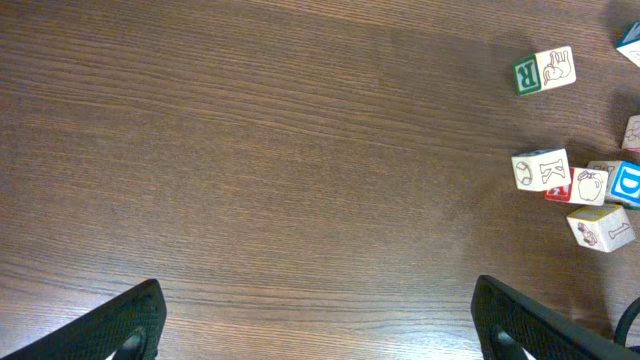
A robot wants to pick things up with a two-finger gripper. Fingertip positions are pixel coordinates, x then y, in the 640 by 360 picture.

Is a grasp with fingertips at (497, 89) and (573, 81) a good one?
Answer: Yes

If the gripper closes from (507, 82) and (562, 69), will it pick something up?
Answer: Yes

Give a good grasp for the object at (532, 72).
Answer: [[536, 43], [540, 107]]

